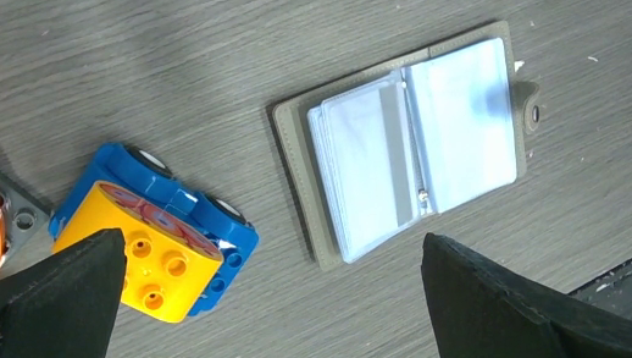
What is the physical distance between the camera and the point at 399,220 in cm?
32.3

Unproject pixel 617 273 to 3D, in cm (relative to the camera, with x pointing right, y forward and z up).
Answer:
(24.6, 44.6, -7.7)

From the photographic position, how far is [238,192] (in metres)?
0.291

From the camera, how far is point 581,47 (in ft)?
1.188

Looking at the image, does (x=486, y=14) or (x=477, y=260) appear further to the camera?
(x=486, y=14)

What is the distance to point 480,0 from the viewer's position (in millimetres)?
320

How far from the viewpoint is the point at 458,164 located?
33.2 centimetres

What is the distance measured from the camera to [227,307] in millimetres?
308

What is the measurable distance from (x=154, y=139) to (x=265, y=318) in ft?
0.426

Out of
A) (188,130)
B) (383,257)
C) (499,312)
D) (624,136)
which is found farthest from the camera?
(624,136)

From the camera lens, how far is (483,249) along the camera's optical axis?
37.8cm

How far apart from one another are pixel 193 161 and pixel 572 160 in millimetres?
273

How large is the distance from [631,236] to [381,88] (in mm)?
279

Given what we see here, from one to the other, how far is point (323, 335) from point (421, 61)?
0.181 m

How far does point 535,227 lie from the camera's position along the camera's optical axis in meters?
0.393

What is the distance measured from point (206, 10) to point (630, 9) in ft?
0.960

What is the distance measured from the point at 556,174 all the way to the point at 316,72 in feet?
0.667

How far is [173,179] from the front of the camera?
0.850ft

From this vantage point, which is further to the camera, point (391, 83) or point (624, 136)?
point (624, 136)

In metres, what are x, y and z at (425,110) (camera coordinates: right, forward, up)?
(0.063, 0.311, 0.040)

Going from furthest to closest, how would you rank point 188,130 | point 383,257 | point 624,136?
point 624,136
point 383,257
point 188,130

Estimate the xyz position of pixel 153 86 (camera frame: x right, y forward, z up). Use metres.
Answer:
(-0.081, 0.256, 0.046)

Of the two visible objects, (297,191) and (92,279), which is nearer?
(92,279)
